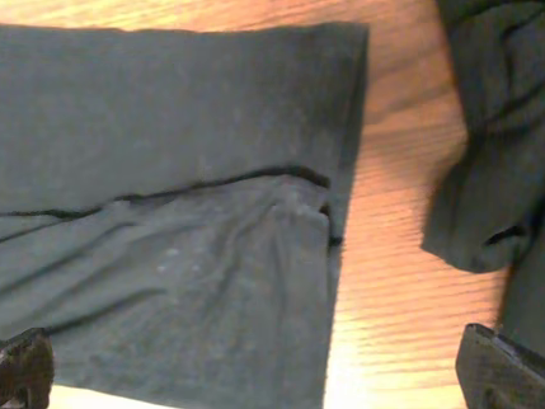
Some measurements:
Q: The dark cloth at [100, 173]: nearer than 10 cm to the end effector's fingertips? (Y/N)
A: N
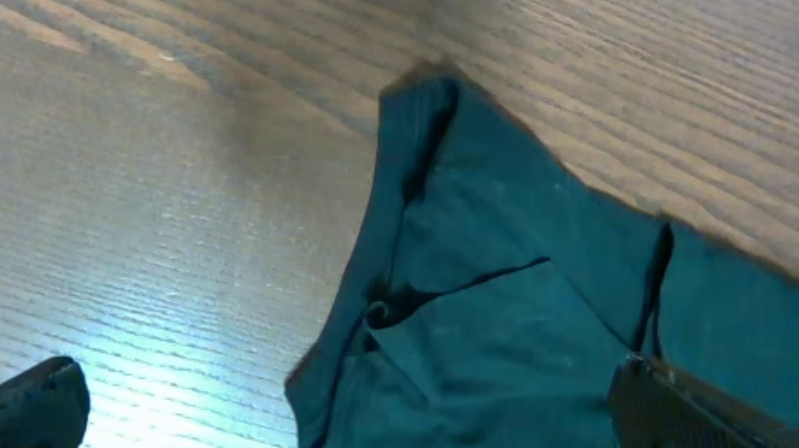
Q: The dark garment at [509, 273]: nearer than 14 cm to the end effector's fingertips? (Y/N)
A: N
